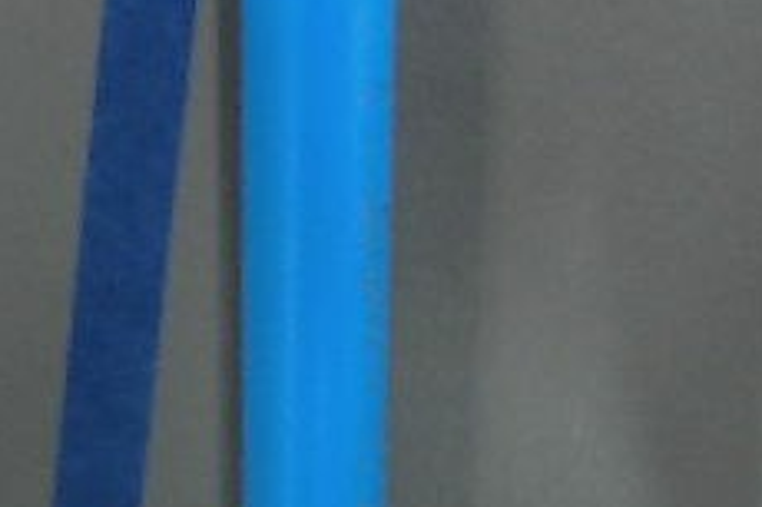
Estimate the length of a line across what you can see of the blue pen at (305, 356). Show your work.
True size: about 1.5 cm
Edge pixels: (243, 356), (385, 356)
Size in the image = 385 - 243 = 142 px
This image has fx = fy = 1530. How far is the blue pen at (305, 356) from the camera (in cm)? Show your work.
Depth = focal length * true size / size in the image = 1530 * 1.5 / 142 = 16.2 cm
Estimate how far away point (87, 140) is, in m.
0.17
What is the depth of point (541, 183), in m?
0.17
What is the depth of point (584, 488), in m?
0.17
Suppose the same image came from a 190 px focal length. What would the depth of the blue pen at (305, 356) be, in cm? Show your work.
Depth = focal length * true size / size in the image = 190 * 1.5 / 142 = 2.0 cm
